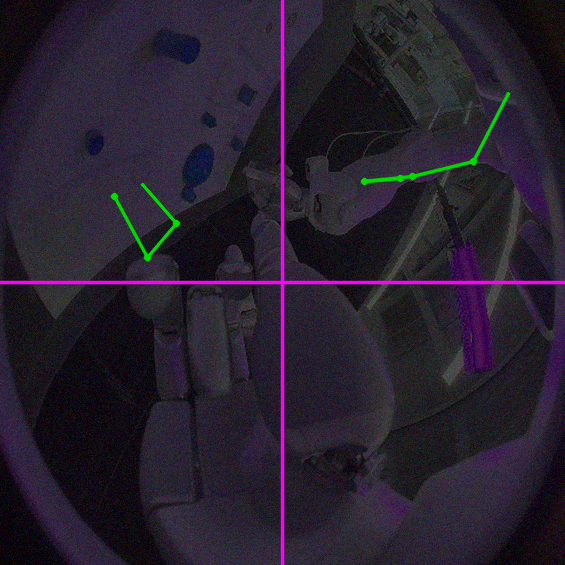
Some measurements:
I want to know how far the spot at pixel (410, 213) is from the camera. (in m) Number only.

1.046

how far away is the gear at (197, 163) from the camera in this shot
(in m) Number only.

0.189

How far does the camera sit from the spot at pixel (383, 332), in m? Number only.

2.585

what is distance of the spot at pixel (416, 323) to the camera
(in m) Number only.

2.148

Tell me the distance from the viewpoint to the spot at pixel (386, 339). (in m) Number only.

2.592

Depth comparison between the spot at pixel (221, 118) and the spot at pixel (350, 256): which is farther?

spot at pixel (350, 256)

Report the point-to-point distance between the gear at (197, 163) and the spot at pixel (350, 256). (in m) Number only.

1.175

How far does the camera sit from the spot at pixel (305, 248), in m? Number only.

1.136

